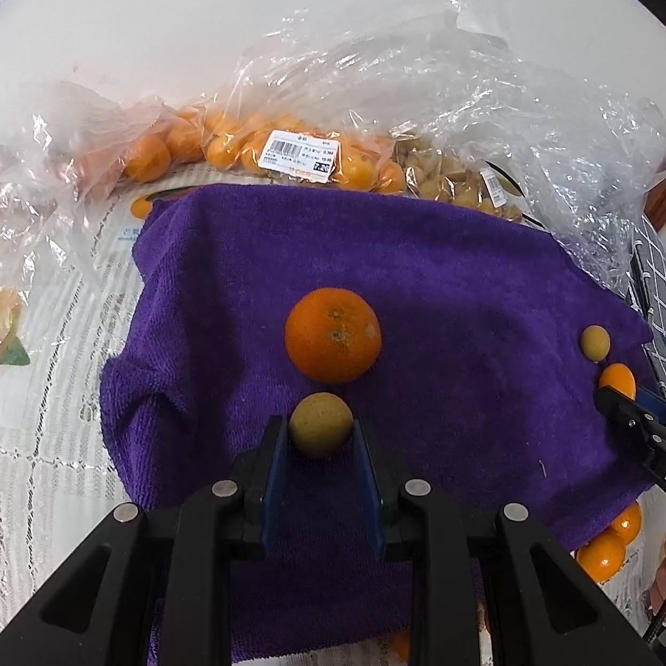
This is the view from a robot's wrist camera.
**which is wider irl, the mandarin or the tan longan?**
the mandarin

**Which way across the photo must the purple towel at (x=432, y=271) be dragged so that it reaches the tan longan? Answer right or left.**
left

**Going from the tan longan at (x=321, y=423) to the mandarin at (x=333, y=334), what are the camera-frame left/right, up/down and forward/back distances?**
right: 5mm, up: 33mm and forward: 9mm

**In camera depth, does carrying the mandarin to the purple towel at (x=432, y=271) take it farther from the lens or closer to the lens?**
farther

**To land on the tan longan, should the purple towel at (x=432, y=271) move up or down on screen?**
down

